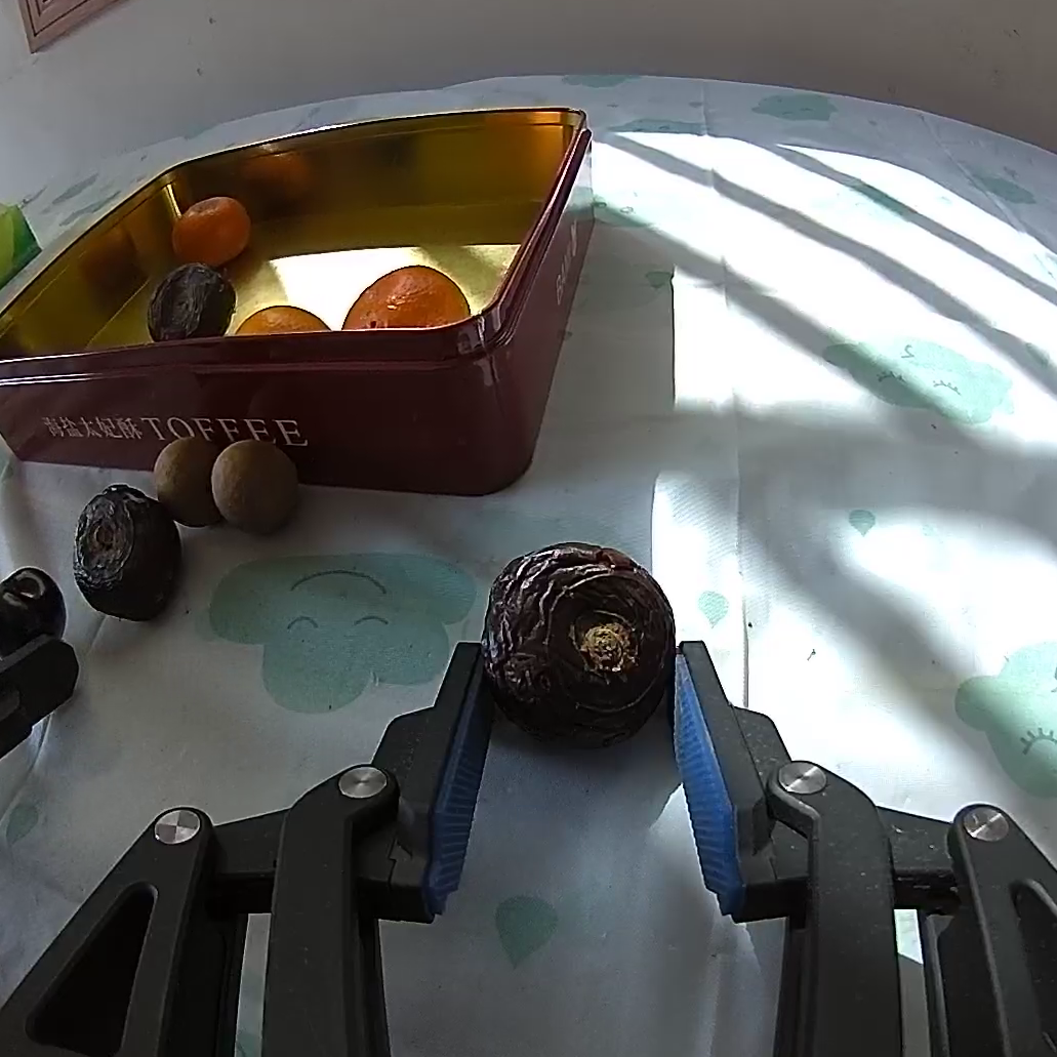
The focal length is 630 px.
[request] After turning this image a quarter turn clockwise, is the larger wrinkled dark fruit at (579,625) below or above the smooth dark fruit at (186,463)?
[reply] Below
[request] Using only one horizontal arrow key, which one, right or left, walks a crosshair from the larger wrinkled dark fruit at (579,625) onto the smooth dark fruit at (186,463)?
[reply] Left
